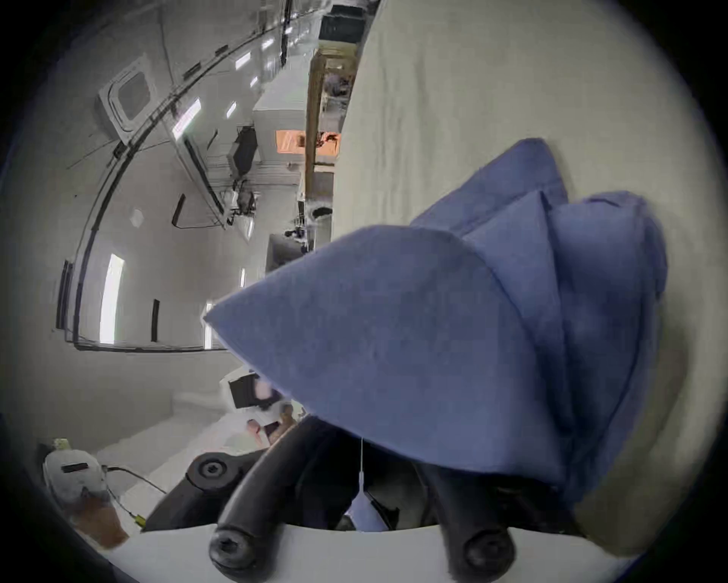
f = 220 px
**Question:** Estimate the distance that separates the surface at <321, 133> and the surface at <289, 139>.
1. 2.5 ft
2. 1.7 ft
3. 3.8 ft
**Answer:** 3

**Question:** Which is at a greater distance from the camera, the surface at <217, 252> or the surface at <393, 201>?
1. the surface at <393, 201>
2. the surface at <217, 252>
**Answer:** 2

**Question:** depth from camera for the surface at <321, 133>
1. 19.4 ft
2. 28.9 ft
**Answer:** 1

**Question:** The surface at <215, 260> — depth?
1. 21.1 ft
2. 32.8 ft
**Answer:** 1

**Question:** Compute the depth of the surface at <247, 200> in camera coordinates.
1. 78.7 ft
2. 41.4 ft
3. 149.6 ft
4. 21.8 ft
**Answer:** 4

